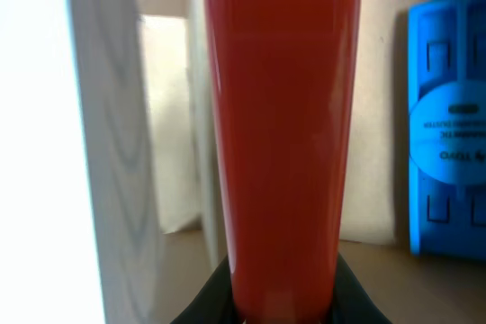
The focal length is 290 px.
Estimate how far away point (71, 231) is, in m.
0.383
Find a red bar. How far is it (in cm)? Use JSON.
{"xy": [284, 40], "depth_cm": 4.8}
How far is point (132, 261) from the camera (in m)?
0.358
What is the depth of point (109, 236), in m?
0.379
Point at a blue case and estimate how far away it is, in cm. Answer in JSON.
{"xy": [468, 34], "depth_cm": 14.6}
